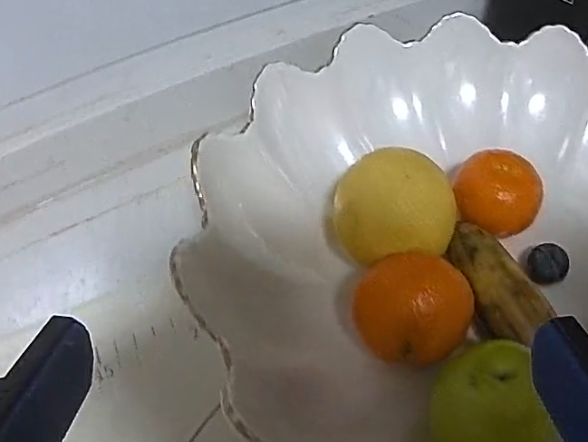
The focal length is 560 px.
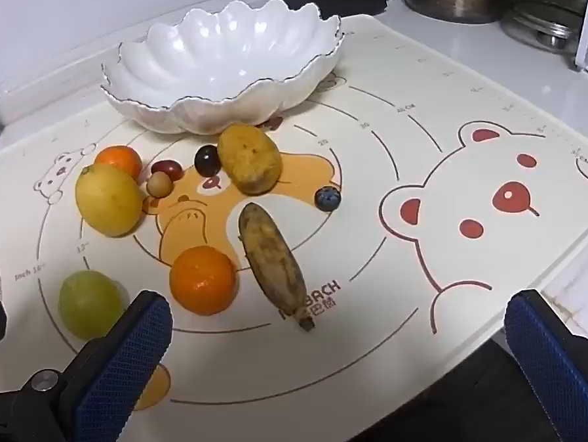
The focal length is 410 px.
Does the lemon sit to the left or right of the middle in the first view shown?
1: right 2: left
1
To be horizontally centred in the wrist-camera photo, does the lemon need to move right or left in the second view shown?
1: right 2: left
1
